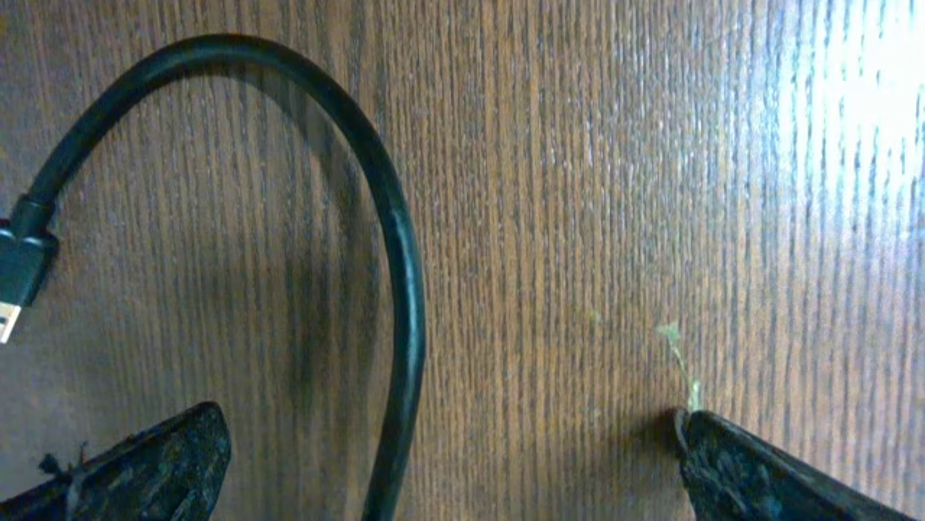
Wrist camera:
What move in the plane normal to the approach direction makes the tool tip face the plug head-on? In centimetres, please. 11.7 to the left and 2.4 up
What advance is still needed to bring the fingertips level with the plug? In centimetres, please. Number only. 4.3
